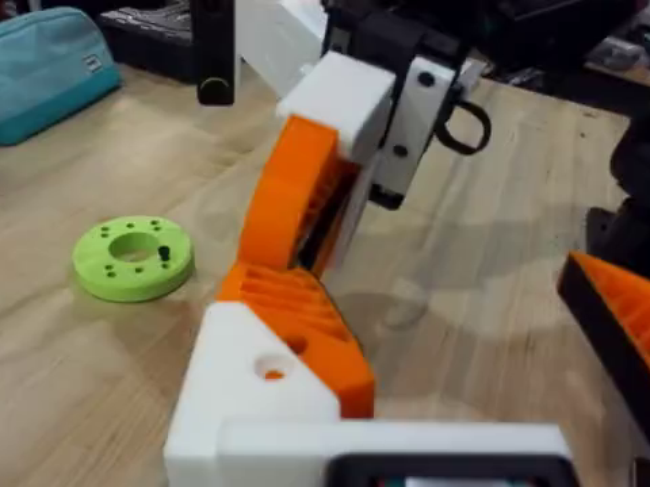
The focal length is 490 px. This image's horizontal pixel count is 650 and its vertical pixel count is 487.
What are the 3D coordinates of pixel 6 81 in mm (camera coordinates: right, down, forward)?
(-325, -165, 514)

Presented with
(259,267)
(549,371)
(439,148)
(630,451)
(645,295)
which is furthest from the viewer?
(439,148)

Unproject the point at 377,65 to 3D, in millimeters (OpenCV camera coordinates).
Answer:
(23, -77, 213)

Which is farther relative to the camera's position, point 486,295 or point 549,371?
point 486,295

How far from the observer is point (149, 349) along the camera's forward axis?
34.0cm

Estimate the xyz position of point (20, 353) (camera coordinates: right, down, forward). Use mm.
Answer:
(-198, 72, 327)

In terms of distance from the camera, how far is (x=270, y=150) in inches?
23.06

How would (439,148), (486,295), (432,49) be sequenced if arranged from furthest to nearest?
1. (439,148)
2. (486,295)
3. (432,49)

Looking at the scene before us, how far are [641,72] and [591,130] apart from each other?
0.971 meters

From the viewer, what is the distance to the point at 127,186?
1.614 ft

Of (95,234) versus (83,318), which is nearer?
(83,318)

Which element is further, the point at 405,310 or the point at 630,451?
the point at 405,310

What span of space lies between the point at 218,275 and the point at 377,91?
253 mm

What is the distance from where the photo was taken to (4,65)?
514 millimetres

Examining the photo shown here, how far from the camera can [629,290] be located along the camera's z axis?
13.2 centimetres

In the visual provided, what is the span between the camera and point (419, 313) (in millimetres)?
401

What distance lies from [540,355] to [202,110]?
499 millimetres

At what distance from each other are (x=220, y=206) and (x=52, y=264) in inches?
6.04

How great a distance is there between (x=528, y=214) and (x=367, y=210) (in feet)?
0.611

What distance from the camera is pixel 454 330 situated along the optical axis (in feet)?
1.282

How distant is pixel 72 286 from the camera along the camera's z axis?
379 mm

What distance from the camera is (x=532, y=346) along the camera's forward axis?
387 millimetres

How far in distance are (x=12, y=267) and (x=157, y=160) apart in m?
0.196
